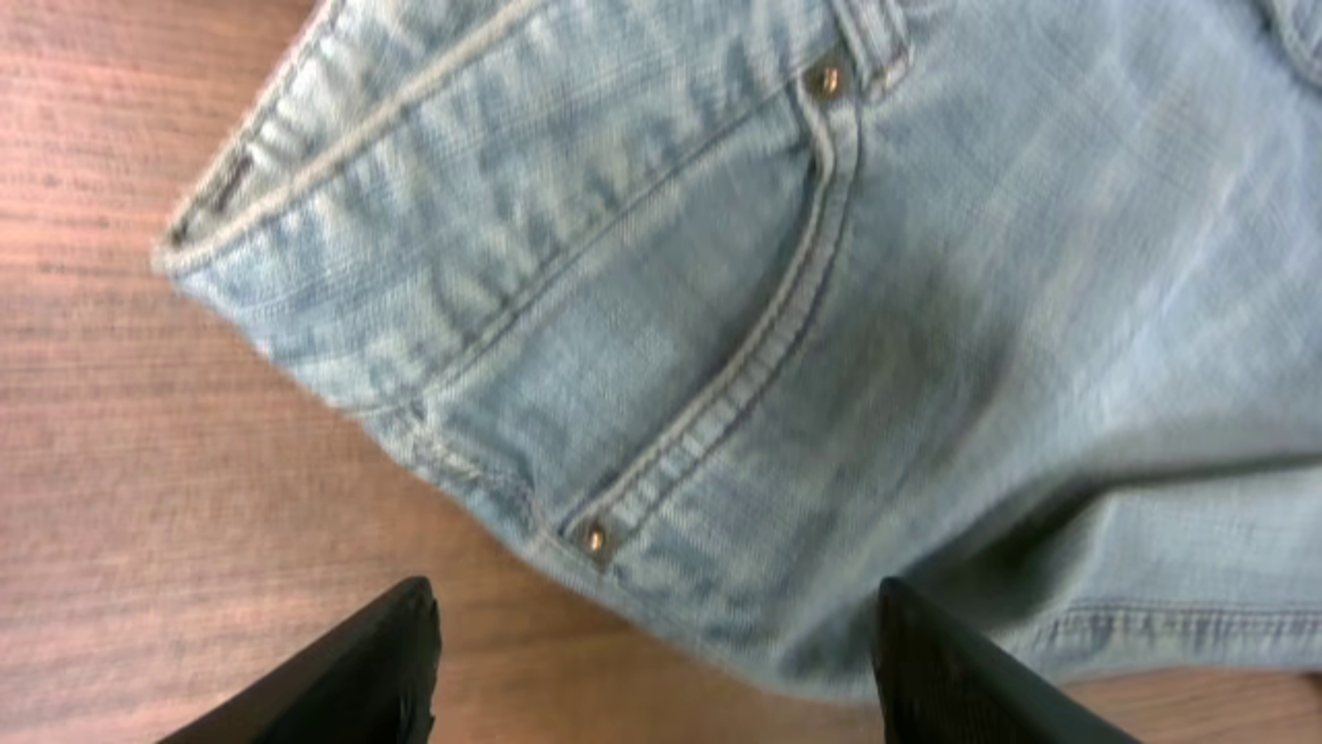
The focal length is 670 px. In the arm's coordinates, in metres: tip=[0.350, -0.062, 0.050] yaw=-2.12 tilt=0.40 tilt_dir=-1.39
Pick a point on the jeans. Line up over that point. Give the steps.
Jeans: pixel (806, 290)
Where the gripper would land: (586, 486)
Offset right in the picture ≈ 0.054 m
Offset up in the picture ≈ 0.040 m
Picture right, in the arm's axes = (cos(yaw), sin(yaw)) = (cos(-2.12), sin(-2.12)) = (-0.522, -0.853)
Picture up, in the arm's axes = (-sin(yaw), cos(yaw)) = (0.853, -0.522)
Move = offset right · picture right + offset up · picture up = 0.054 · (-0.522, -0.853) + 0.040 · (0.853, -0.522) = (0.006, -0.067) m
Target = tip + move = (0.350, -0.062) + (0.006, -0.067) = (0.356, -0.129) m
Distance to move = √(0.006² + (-0.067)²) = 0.067 m
Lined up to begin with (within 0.02 m)? 0.067 ≥ 0.02, so no
